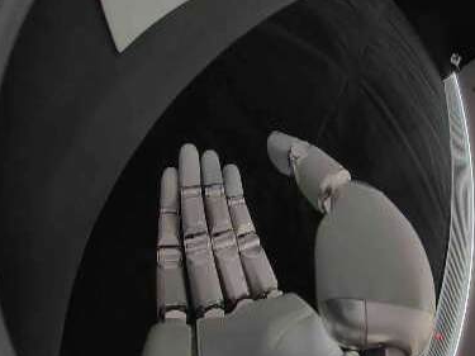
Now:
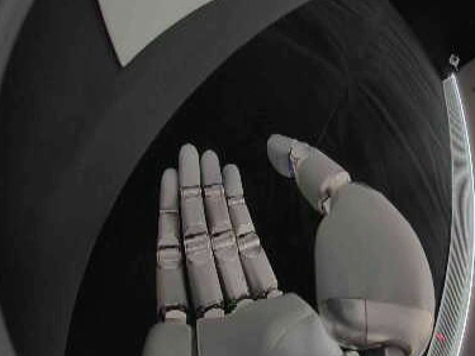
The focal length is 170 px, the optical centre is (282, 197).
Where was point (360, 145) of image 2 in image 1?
[360, 141]
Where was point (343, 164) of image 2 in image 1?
[344, 162]
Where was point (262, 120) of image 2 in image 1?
[262, 115]
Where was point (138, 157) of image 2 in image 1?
[134, 147]
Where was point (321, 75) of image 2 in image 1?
[321, 70]
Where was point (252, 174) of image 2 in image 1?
[252, 171]
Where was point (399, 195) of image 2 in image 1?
[399, 193]
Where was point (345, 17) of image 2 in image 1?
[346, 13]
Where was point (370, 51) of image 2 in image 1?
[371, 48]
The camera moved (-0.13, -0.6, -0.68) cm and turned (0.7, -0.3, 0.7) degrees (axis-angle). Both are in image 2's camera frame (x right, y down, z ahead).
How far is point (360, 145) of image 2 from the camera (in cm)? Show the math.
In image 1: (360, 141)
Lens distortion: too large to triangulate
Depth by eye: about 69.4 cm
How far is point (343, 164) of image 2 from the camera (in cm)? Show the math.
In image 1: (344, 162)
Lens distortion: too large to triangulate
Depth by eye: about 64.5 cm
